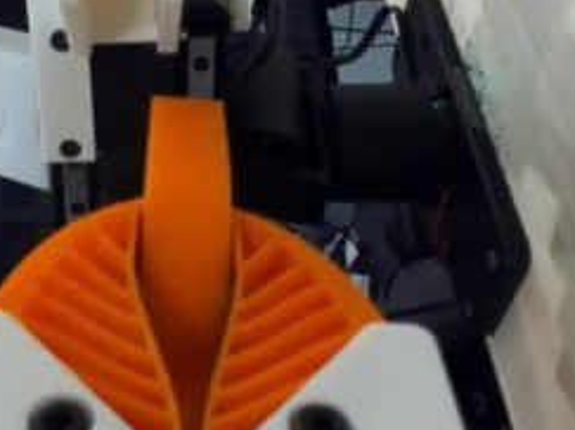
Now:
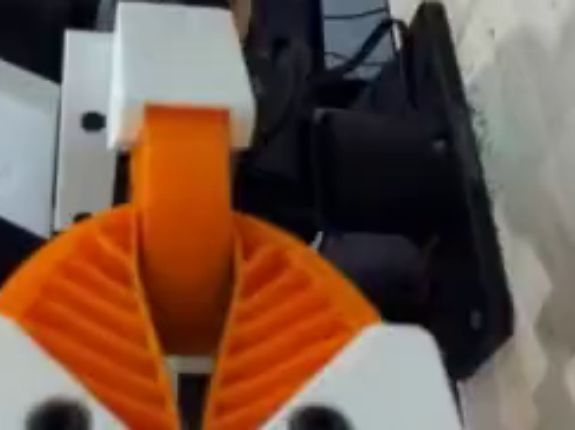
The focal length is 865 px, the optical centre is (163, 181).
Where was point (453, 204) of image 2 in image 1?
[459, 156]
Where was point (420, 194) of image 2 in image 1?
[425, 150]
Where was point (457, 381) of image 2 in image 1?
[486, 336]
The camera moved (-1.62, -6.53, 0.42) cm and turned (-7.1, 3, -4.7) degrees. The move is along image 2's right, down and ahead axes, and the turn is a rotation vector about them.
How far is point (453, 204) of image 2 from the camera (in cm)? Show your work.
Match in image 1: (459, 156)
Lens distortion: small
Without the rotation = (459, 156) rotated by (7.1, -3, 4.7) degrees = (417, 72)
Disparity in y = 72 - 204 = -132 px
Pixels from centre = 72 - 181 = -109 px
Depth = (focal length × move down - pixels from centre × move ahead) / disparity = (865 × (-6.53) - (-109) × 0.42) / (-132) = (-5648.45 - (-45.78)) / (-132) = -5602.67 / (-132) = 42.4 cm
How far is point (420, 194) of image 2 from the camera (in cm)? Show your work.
Match in image 1: (425, 150)
Lens distortion: small
Without the rotation = (425, 150) rotated by (7.1, -3, 4.7) degrees = (385, 63)
Disparity in y = 63 - 194 = -131 px
Pixels from centre = 63 - 181 = -118 px
Depth = (focal length × move down - pixels from centre × move ahead) / disparity = (865 × (-6.53) - (-118) × 0.42) / (-131) = (-5648.45 - (-49.56)) / (-131) = -5598.89 / (-131) = 42.7 cm
